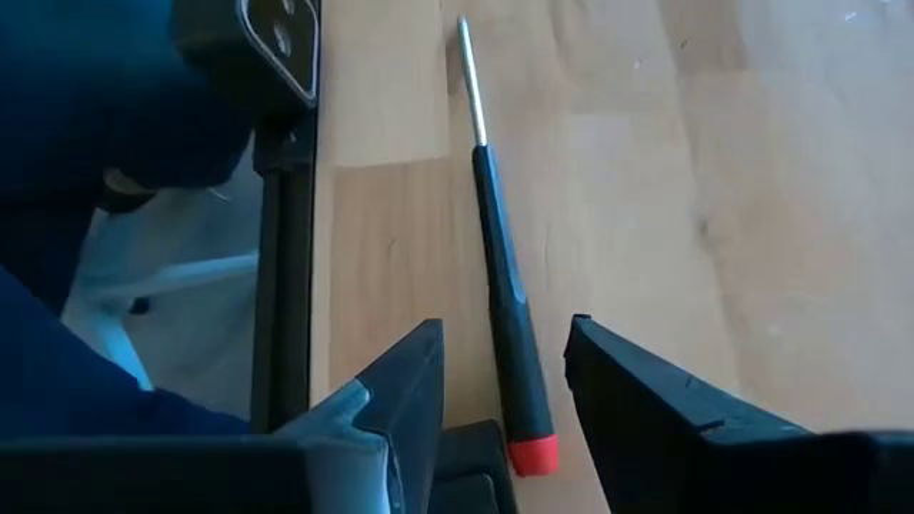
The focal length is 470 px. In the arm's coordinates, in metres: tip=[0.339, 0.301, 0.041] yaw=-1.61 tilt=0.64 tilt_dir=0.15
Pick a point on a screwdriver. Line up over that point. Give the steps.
Screwdriver: pixel (503, 307)
Spot straight below the gripper: (516, 350)
Error right in the picture ≈ -0.004 m
Error up in the picture ≈ 0.014 m
Picture right, in the arm's axes = (cos(yaw), sin(yaw)) = (cos(-1.61), sin(-1.61)) = (-0.039, -0.999)
Picture up, in the arm's axes = (-sin(yaw), cos(yaw)) = (0.999, -0.039)
Move = error right × picture right + error up × picture up = -0.004 × (-0.039, -0.999) + 0.014 × (0.999, -0.039) = (0.014, 0.003) m
Goal = tip + move = (0.339, 0.301) + (0.014, 0.003) = (0.353, 0.304) m
Distance to move = √(0.014² + 0.003²) = 0.014 m
Lined up before moving (within 0.02 m)? 0.014 < 0.02, so yes
